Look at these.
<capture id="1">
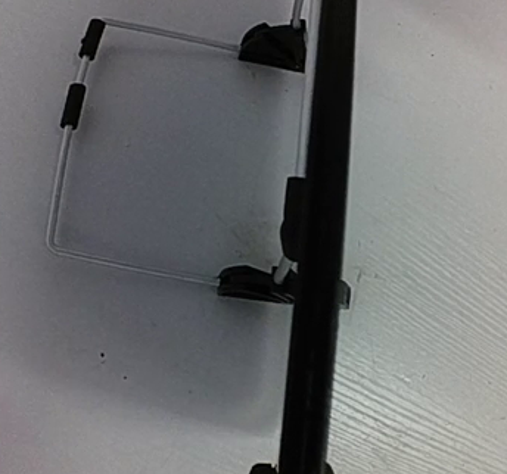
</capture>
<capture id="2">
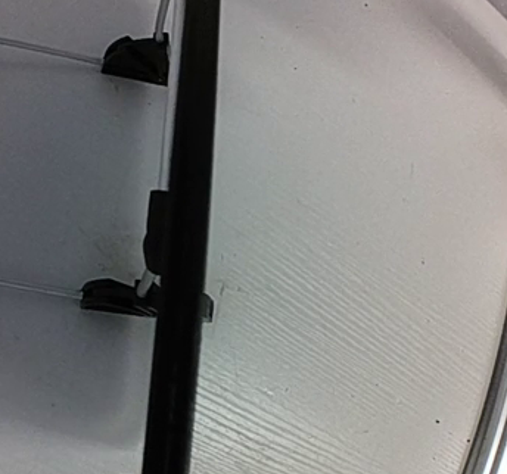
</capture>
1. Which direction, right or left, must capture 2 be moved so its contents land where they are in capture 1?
Right.
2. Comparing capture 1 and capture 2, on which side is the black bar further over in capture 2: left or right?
Left.
